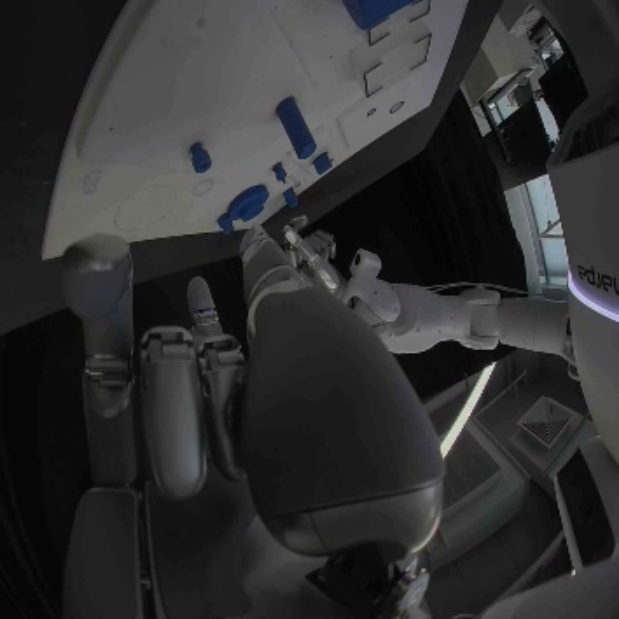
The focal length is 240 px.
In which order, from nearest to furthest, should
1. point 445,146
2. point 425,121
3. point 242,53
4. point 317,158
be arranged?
point 242,53, point 317,158, point 425,121, point 445,146

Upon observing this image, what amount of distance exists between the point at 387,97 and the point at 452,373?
1540mm

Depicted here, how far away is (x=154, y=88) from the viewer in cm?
7.6

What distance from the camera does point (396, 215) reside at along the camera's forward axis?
1402 mm

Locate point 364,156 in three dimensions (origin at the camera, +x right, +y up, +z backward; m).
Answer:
(0.119, 0.245, -0.438)

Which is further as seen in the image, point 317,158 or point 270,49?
point 317,158

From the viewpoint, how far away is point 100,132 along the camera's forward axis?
0.071 m

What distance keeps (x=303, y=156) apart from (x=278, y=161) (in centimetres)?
12.1

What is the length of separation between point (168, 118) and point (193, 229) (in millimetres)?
205

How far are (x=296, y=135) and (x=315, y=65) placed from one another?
5.3 cm

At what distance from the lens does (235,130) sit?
0.478 feet

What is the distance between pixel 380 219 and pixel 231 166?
125.9 cm

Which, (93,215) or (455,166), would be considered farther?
(455,166)

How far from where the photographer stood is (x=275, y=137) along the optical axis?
18.3cm

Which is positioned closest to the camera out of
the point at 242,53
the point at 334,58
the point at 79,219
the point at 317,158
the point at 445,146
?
the point at 242,53

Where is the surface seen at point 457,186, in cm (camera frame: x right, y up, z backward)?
(97.7, 62.4, -131.5)

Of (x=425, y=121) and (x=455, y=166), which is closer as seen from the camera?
(x=425, y=121)

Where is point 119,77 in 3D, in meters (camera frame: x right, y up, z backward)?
(-0.075, 0.081, -0.058)

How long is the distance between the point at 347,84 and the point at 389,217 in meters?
1.294

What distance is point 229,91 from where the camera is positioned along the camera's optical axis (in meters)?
0.110

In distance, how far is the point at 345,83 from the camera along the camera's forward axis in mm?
182

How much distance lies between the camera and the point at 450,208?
1374mm

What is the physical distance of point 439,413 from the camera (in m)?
2.186
